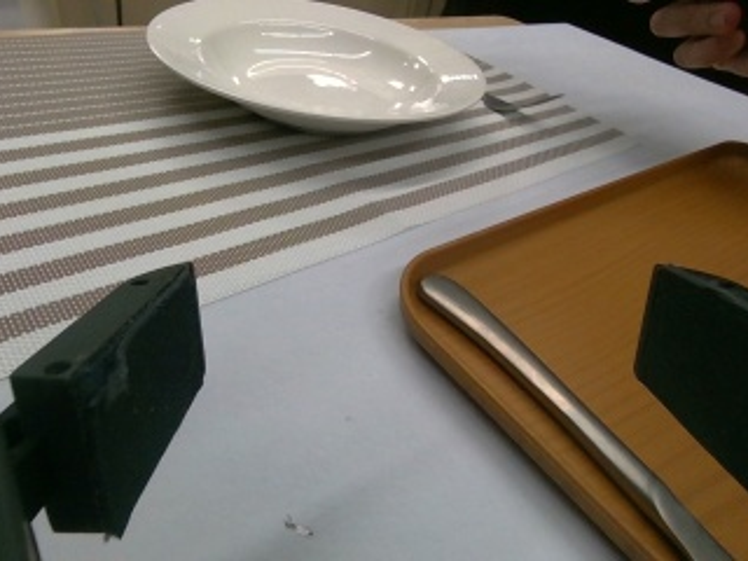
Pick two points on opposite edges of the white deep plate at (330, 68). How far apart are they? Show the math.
True span ≈ 19.9 cm
Edges: (151, 25), (468, 104)
Span in the image = √((468 − 151)² + (104 − 25)²) = 327 px
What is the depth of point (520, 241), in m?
0.250
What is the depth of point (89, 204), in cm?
22.3
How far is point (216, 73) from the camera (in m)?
0.302
